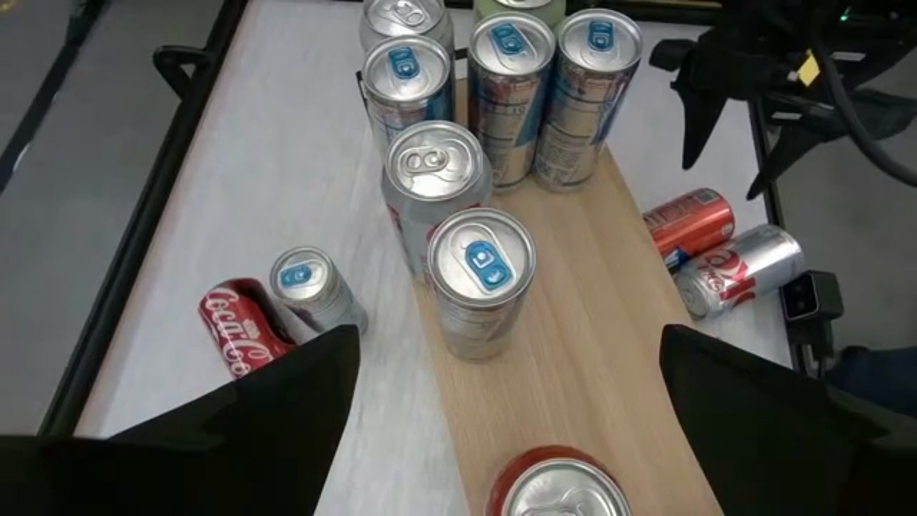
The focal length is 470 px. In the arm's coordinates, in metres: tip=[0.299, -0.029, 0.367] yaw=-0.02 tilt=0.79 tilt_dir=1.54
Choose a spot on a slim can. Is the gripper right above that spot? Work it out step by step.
Slim can: pixel (482, 245)
Where the gripper would land: (474, 433)
Error right in the picture ≈ 0.000 m
Error up in the picture ≈ 0.074 m
Picture right, in the arm's axes = (cos(yaw), sin(yaw)) = (cos(-0.02), sin(-0.02)) = (1.000, -0.020)
Picture up, in the arm's axes = (-sin(yaw), cos(yaw)) = (0.020, 1.000)
Move = error right * picture right + error up * picture up = 0.000 * (1.000, -0.020) + 0.074 * (0.020, 1.000) = (0.001, 0.074) m
New position = tip + move = (0.299, -0.029) + (0.001, 0.074) = (0.300, 0.045) m
Length of the move = sqrt(0.001^2 + 0.074^2) = 0.074 m
Lined up (within 0.02 m)? 0.074 >= 0.02, so no
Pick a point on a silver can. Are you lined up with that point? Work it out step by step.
Silver can: pixel (599, 40)
Where the gripper would land: (474, 433)
Error right in the picture ≈ 0.073 m
Error up in the picture ≈ 0.209 m
Picture right, in the arm's axes = (cos(yaw), sin(yaw)) = (cos(-0.02), sin(-0.02)) = (1.000, -0.020)
Picture up, in the arm's axes = (-sin(yaw), cos(yaw)) = (0.020, 1.000)
Move = error right * picture right + error up * picture up = 0.073 * (1.000, -0.020) + 0.209 * (0.020, 1.000) = (0.077, 0.208) m
New position = tip + move = (0.299, -0.029) + (0.077, 0.208) = (0.376, 0.179) m
Length of the move = sqrt(0.077^2 + 0.208^2) = 0.222 m
Lined up (within 0.02 m)? 0.222 >= 0.02, so no
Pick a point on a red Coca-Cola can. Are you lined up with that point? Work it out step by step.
Red Coca-Cola can: pixel (239, 316)
Where the gripper would land: (474, 433)
Error right in the picture ≈ -0.216 m
Error up in the picture ≈ 0.111 m
Picture right, in the arm's axes = (cos(yaw), sin(yaw)) = (cos(-0.02), sin(-0.02)) = (1.000, -0.020)
Picture up, in the arm's axes = (-sin(yaw), cos(yaw)) = (0.020, 1.000)
Move = error right * picture right + error up * picture up = -0.216 * (1.000, -0.020) + 0.111 * (0.020, 1.000) = (-0.214, 0.115) m
New position = tip + move = (0.299, -0.029) + (-0.214, 0.115) = (0.085, 0.086) m
Length of the move = sqrt((-0.214)^2 + 0.115^2) = 0.243 m
Lined up (within 0.02 m)? 0.243 >= 0.02, so no
